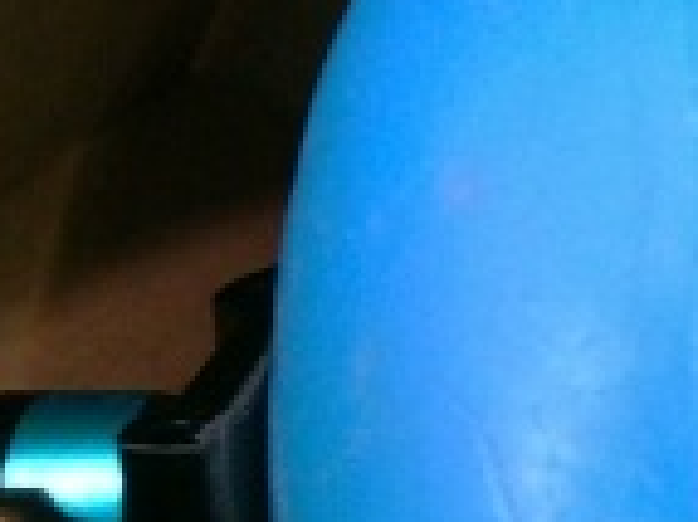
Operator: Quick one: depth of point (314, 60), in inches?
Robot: approx. 9 in
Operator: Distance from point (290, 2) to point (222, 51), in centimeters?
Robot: approx. 2 cm
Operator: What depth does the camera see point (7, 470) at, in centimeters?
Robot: approx. 8 cm
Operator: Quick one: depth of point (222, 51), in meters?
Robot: approx. 0.23 m
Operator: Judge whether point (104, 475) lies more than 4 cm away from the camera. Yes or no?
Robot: yes
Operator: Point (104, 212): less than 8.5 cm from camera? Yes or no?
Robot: no
